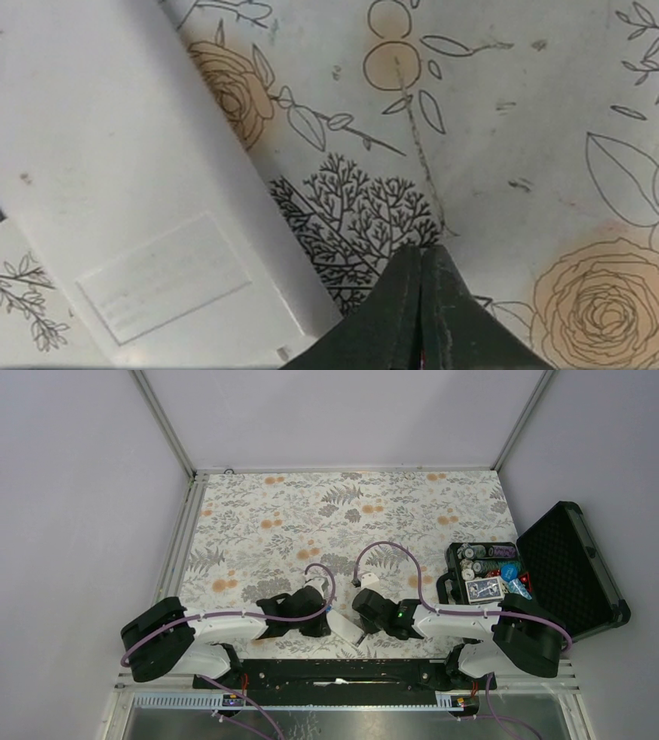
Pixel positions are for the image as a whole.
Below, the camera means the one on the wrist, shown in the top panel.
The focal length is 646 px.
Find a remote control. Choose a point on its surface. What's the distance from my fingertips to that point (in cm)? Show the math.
Where the fingertips would meet: pixel (422, 260), depth ≈ 14.9 cm
Remote control: pixel (110, 189), depth ≈ 13.7 cm
Forward = object depth - fingertip depth = 13.7 - 14.9 = -1.2 cm
Right of the fingertips ≈ -6.7 cm
Down from the fingertips ≈ -1.6 cm
Total distance = sqrt(forward^2 + right^2 + down^2) = sqrt((-1.2)^2 + (-6.7)^2 + (-1.6)^2) = 7.0 cm
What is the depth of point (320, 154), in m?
0.149
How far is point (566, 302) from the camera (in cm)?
15.2
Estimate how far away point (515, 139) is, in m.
0.143
